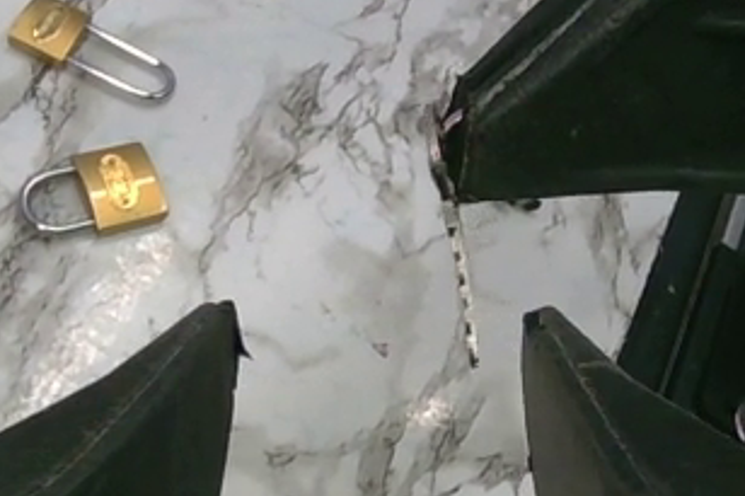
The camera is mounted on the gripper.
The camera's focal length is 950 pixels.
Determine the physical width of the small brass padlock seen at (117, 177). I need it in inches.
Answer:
about 1.3 inches
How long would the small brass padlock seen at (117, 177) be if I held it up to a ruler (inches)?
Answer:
about 2.2 inches
